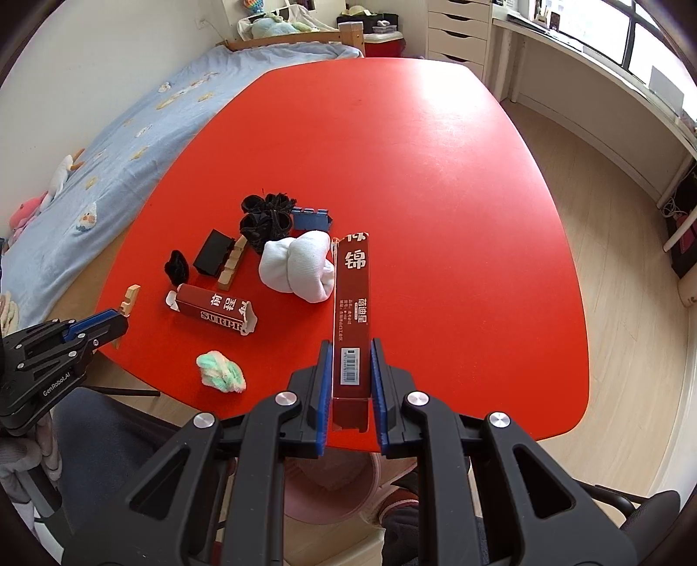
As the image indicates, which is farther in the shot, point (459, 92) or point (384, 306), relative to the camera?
point (459, 92)

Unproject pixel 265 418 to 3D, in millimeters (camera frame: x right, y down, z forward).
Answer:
(-24, 40, 69)

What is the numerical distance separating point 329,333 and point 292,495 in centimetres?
42.0

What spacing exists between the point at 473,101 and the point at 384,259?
0.357 metres

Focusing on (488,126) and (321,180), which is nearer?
(321,180)

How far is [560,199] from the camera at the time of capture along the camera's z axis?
0.824 meters

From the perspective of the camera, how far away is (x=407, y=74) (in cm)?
40.5

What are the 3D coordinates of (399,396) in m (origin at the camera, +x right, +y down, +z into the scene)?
(0.017, 0.038, 0.083)

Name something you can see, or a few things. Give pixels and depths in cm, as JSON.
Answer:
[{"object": "white sock", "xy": [298, 265], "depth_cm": 17.0}, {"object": "long box", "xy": [352, 313], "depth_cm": 12.0}, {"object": "table", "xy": [435, 174], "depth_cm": 25.1}, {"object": "pink bin", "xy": [335, 487], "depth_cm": 45.6}]

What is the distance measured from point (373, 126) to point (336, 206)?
15.3 centimetres

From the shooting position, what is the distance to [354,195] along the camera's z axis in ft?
0.808

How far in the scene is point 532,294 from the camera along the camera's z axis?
178 millimetres

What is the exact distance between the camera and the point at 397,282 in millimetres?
198

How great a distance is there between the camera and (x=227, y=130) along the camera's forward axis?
0.360 metres

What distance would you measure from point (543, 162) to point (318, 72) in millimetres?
1109

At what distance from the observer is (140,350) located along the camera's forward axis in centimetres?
19.1

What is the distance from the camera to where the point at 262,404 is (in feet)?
0.245
